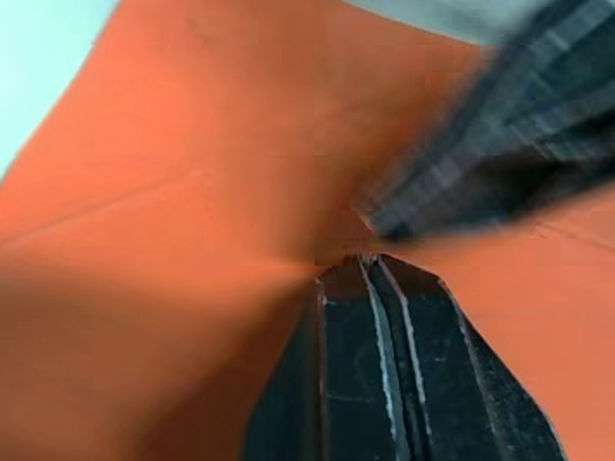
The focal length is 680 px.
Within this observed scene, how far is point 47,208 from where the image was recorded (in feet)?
0.330

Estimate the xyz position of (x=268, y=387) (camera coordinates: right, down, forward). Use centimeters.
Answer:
(-0.4, 1.6, 6.9)

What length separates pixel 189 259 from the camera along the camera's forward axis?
0.098m

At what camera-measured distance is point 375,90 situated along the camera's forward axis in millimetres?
121

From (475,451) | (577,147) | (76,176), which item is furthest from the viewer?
(76,176)

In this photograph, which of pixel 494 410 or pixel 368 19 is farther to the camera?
pixel 368 19

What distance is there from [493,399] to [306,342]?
2.0 cm

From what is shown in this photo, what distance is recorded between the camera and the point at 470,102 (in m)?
0.082

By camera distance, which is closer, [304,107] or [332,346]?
[332,346]

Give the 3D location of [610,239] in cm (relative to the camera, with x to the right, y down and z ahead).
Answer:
(4.9, 0.1, 10.9)

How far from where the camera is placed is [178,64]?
0.118m

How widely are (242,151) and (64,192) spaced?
0.029 m

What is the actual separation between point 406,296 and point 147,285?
0.127 feet

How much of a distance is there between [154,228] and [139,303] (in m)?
0.012

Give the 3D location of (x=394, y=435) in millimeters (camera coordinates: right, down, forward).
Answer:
(8, 18, 60)

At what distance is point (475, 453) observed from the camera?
5.9cm

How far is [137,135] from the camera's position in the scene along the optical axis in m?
0.111

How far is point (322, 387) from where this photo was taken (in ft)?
0.211

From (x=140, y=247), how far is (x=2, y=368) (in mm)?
24

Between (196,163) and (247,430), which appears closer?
(247,430)

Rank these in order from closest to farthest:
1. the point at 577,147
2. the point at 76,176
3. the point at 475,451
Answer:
1. the point at 475,451
2. the point at 577,147
3. the point at 76,176

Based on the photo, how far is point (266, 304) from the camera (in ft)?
0.316
